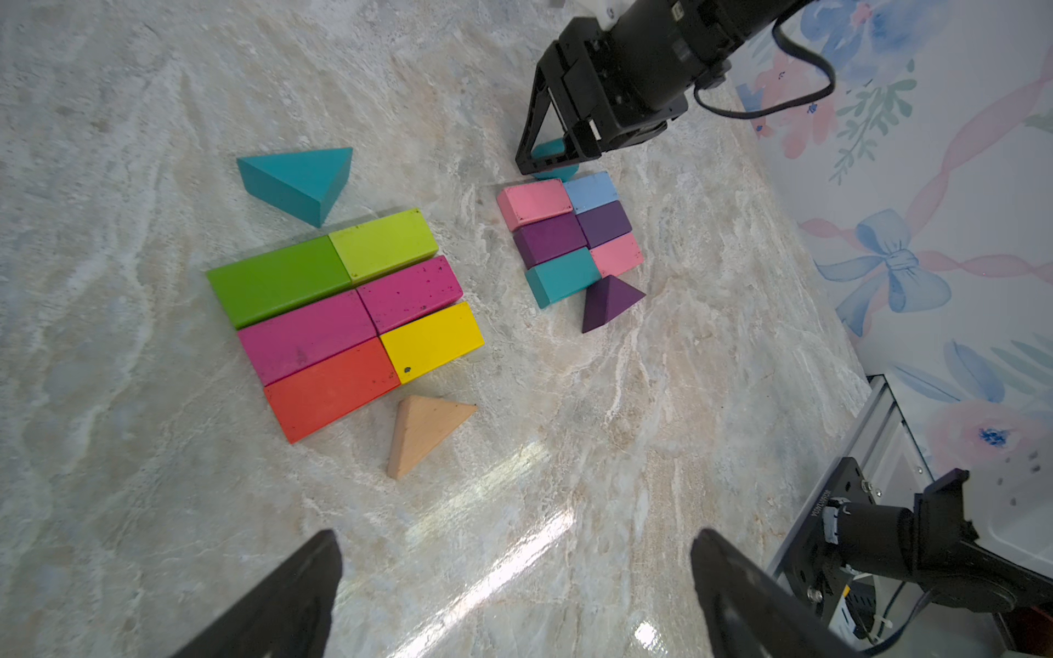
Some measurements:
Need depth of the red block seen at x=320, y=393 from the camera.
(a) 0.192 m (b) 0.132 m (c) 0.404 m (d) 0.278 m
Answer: (a)
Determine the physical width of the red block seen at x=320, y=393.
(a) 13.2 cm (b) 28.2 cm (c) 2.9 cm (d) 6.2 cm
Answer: (c)
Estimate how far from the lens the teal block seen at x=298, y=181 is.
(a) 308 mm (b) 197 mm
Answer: (b)
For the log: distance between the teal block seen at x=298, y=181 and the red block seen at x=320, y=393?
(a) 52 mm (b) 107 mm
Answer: (b)
